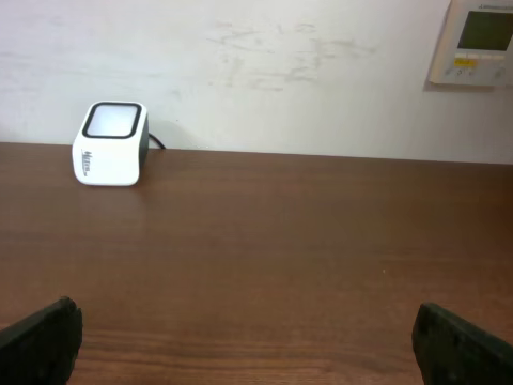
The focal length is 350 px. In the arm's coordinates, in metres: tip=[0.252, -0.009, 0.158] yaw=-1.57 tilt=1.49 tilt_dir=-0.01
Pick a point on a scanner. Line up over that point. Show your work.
Scanner: pixel (108, 143)
Where the gripper would land: below the image
Gap right in the image ≈ -0.185 m
Gap up in the image ≈ 0.379 m
Image right, in the arm's axes = (cos(yaw), sin(yaw)) = (cos(-1.57), sin(-1.57)) = (0.001, -1.000)
Image up, in the arm's axes = (-sin(yaw), cos(yaw)) = (1.000, 0.001)
Move = gap right × image right + gap up × image up = -0.185 × (0.001, -1.000) + 0.379 × (1.000, 0.001) = (0.379, 0.185) m
Goal = tip + move = (0.252, -0.009) + (0.379, 0.185) = (0.631, 0.176) m
Distance to move = √(0.379² + 0.185²) = 0.422 m
Lined up before moving (within 0.02 m)? 0.422 ≥ 0.02, so no
